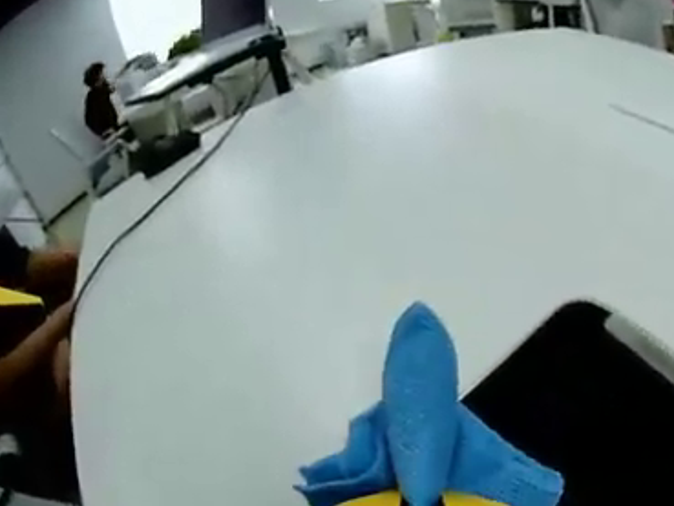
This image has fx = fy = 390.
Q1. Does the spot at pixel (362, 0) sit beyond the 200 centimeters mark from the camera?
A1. yes

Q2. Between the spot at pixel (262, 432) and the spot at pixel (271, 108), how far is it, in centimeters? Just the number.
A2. 52.7

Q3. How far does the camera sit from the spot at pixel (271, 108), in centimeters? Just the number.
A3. 57.9

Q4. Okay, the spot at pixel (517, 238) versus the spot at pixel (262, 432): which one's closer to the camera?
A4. spot at pixel (262, 432)

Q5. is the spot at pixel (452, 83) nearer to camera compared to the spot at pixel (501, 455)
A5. no

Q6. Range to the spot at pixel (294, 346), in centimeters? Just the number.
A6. 19.1

